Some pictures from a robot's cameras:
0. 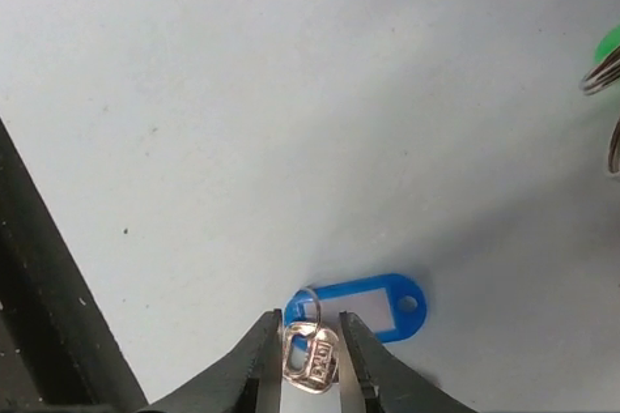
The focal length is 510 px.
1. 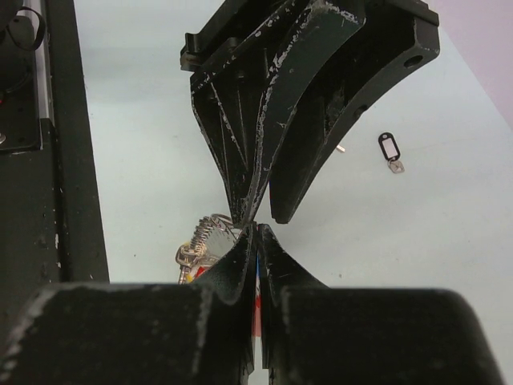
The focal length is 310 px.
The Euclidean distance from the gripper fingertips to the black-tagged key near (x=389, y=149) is 38 centimeters.
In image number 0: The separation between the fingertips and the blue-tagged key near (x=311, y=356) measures 3 centimeters.
